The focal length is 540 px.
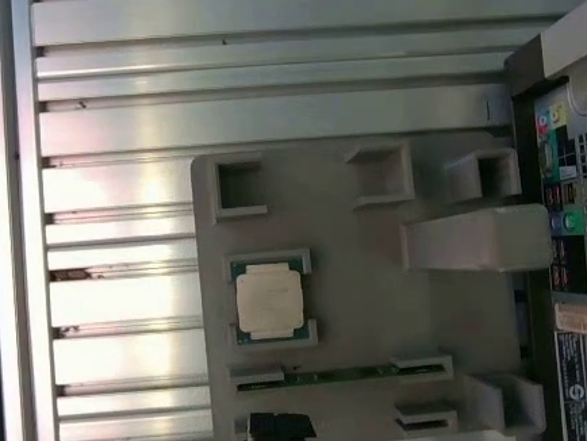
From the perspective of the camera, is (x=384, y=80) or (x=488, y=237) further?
(x=384, y=80)

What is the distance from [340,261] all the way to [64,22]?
0.845 feet

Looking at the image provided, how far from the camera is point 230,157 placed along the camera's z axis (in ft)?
1.122

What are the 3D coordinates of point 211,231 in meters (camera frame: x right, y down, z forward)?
(-0.056, 0.008, 0.364)

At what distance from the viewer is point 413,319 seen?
0.378 metres

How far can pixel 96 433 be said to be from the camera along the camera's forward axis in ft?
1.160

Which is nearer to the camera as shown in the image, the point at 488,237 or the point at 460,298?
the point at 488,237

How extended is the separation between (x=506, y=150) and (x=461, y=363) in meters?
0.147

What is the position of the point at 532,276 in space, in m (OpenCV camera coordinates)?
(0.162, 0.038, 0.379)

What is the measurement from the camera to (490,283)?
38.7 centimetres

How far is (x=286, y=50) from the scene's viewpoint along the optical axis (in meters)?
0.387

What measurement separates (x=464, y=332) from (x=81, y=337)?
0.265 meters

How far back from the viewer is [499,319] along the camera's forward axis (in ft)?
1.263

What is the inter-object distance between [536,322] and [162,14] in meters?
0.337

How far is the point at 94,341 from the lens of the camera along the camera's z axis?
35.7 centimetres

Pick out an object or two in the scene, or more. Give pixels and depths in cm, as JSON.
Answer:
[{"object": "cpu", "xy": [268, 300], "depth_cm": 35.2}]

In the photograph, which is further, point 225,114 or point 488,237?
point 225,114

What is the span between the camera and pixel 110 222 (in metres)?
0.363
